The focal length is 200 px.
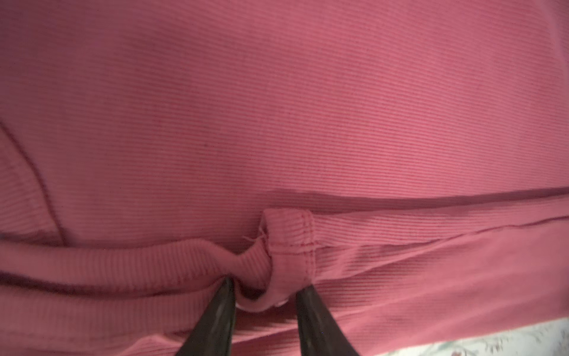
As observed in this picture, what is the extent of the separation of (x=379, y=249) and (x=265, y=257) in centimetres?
6.1

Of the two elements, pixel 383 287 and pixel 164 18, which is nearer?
pixel 164 18

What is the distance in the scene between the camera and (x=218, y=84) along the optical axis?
77 millimetres

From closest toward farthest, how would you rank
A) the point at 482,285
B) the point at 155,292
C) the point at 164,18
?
the point at 164,18
the point at 155,292
the point at 482,285

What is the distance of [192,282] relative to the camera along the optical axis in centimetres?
9.0

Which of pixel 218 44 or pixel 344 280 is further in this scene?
pixel 344 280

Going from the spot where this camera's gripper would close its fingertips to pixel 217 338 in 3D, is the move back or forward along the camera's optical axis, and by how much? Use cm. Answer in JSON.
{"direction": "back", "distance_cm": 3.0}

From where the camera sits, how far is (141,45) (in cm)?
7.0

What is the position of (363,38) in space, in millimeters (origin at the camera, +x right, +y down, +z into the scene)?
(37, -50, 78)

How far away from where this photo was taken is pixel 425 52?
0.270 feet

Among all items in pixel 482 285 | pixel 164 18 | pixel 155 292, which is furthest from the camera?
pixel 482 285

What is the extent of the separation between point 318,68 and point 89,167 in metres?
0.095

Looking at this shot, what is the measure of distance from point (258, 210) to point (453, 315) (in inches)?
5.78

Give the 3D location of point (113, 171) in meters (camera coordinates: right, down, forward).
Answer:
(-0.061, -0.002, 0.078)

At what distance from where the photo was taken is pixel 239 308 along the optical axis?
0.316 feet

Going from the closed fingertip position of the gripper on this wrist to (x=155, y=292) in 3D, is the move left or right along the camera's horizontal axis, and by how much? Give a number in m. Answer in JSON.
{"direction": "left", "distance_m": 0.050}

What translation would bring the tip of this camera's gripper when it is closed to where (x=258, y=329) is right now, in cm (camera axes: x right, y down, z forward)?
(-0.5, 1.8, 0.2)

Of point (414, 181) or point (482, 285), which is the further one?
point (482, 285)

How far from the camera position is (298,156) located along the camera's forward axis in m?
0.087

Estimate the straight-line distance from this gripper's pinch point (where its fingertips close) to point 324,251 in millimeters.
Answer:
32

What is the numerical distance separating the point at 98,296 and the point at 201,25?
11.2cm

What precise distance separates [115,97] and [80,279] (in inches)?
2.80

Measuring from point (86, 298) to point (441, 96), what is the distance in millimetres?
172

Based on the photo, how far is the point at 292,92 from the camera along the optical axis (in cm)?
7.9

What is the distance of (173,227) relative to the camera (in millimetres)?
86

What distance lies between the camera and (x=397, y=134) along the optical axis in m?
0.086

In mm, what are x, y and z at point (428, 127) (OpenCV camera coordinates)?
(71, -20, 88)
